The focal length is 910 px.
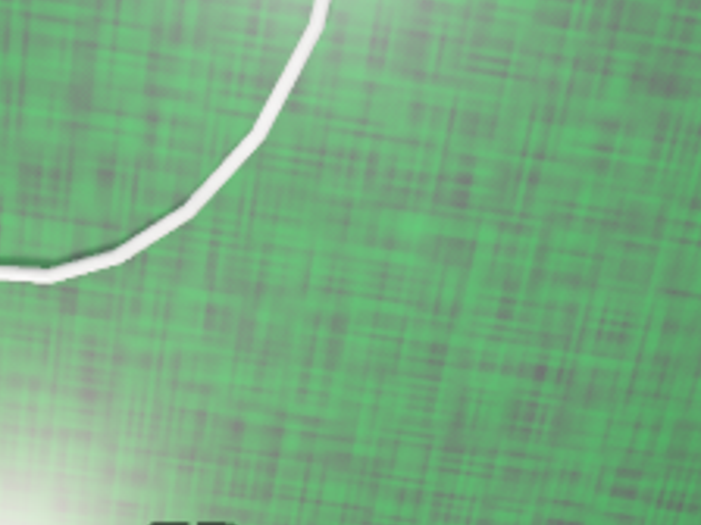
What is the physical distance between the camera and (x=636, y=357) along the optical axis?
34.7cm

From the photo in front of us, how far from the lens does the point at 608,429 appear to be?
35.2 centimetres

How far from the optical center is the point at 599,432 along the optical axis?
1.155ft

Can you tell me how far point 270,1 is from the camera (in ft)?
1.015

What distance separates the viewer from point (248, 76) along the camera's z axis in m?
0.314
